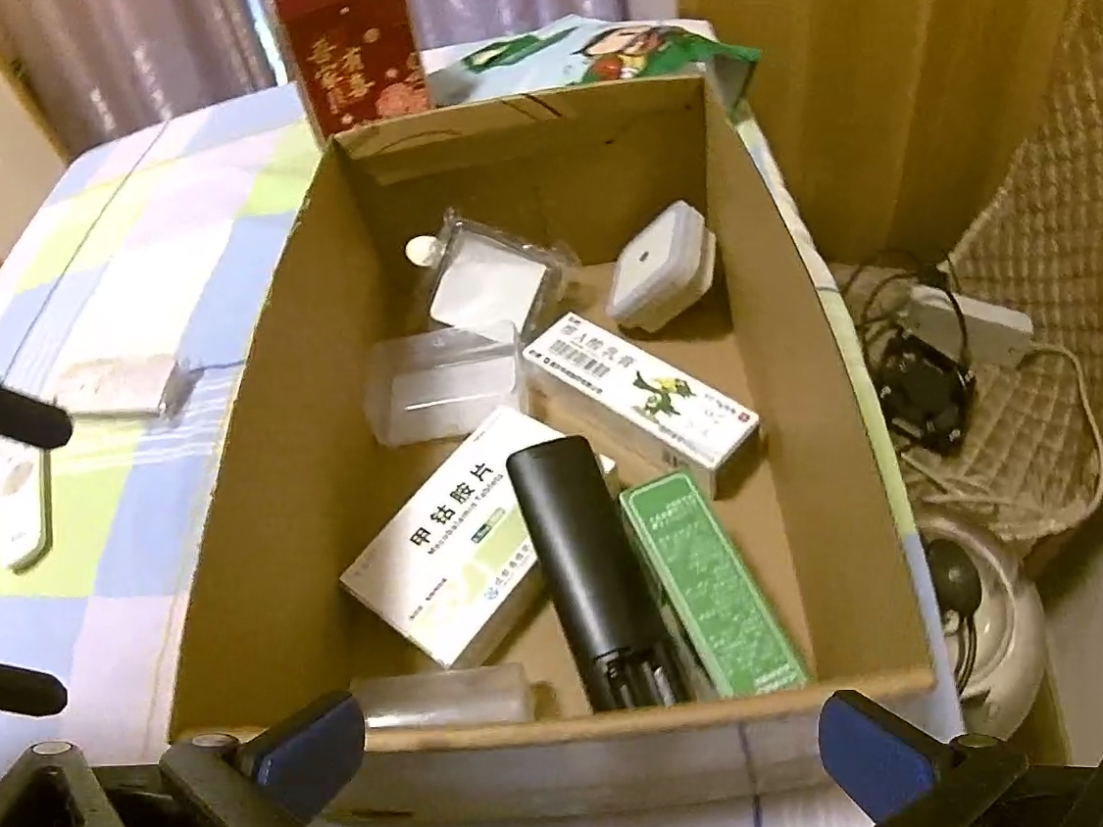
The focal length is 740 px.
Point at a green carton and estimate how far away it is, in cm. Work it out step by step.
Pixel: (711, 584)
Edge pixels: (665, 611), (751, 573)
Size in pixels = sqrt((751 - 665)**2 + (611 - 573)**2) = 94 px
Real size ~ 3.4 cm
Depth = focal length * real size / size in pixels = 740 * 3.4 / 94 = 26.8 cm
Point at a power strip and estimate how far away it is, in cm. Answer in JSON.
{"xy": [977, 320], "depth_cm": 73.3}
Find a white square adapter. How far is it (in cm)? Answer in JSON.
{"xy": [662, 266], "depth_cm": 36.5}
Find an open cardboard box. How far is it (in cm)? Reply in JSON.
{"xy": [235, 481], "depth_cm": 23.8}
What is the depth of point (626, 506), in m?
0.289
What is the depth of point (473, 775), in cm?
20.3
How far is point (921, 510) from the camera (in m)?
0.520
